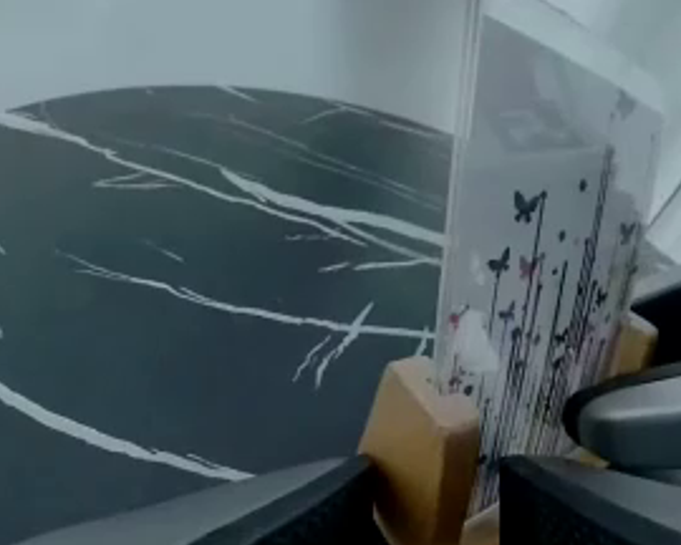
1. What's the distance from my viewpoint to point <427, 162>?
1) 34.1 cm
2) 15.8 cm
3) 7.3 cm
1
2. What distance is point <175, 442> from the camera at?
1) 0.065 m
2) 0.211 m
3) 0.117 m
3
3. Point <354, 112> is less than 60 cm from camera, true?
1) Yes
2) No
1
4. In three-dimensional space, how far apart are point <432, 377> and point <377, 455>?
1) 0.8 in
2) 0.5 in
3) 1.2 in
3
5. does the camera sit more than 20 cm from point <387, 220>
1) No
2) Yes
2
